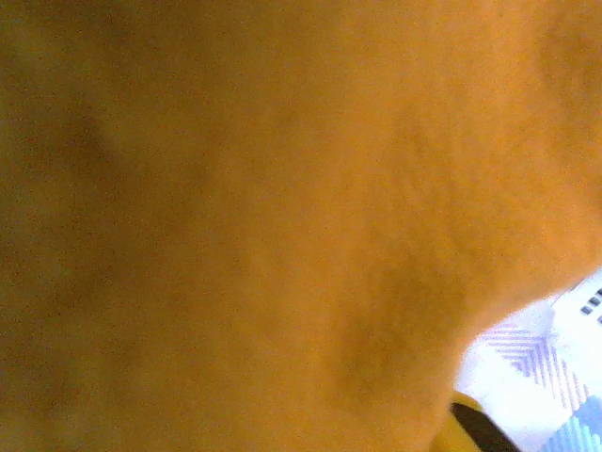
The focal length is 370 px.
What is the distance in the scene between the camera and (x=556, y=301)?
34.3 cm

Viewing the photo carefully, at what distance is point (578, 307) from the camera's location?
12.95 inches

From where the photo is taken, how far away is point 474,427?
0.190ft
